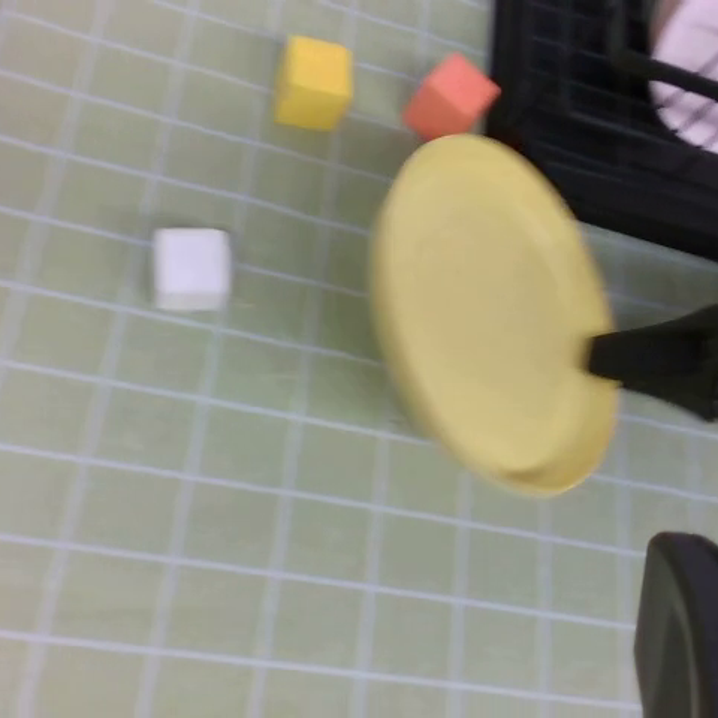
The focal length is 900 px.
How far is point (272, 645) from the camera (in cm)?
42.6
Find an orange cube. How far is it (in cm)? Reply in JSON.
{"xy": [456, 93], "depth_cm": 56.0}
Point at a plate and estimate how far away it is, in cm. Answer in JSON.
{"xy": [491, 305], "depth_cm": 49.5}
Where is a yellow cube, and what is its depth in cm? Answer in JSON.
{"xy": [314, 83], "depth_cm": 52.8}
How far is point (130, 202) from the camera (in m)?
0.500
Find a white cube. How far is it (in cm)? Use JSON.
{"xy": [192, 258], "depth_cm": 46.3}
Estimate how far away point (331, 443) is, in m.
0.478
